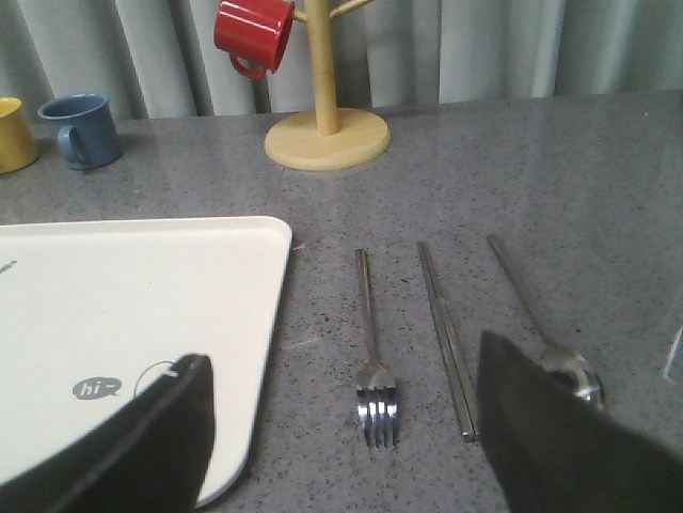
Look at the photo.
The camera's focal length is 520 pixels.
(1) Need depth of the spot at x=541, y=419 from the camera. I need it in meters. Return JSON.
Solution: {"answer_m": 0.086}
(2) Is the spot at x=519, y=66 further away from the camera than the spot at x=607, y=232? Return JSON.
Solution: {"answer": true}
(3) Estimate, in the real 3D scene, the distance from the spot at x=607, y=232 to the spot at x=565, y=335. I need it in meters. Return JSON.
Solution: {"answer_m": 0.133}
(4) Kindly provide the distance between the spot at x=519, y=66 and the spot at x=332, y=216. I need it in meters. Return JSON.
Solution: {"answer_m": 0.360}
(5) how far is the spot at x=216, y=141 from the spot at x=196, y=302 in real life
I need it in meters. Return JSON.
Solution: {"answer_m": 0.299}
